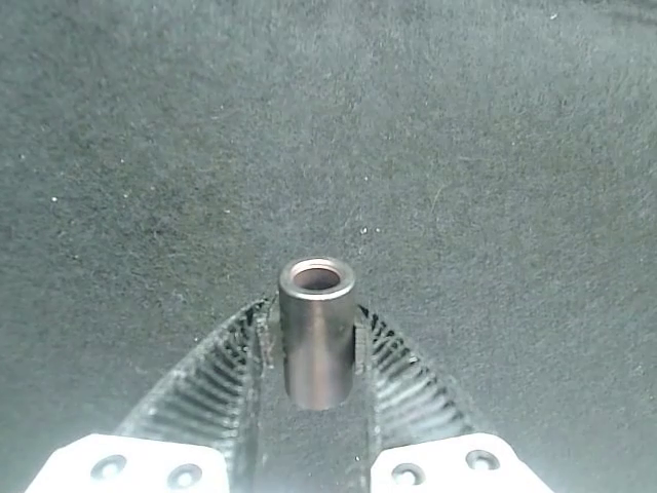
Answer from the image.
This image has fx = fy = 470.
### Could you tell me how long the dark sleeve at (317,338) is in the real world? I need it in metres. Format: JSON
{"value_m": 0.041}

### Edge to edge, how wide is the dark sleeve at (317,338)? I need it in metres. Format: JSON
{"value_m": 0.018}

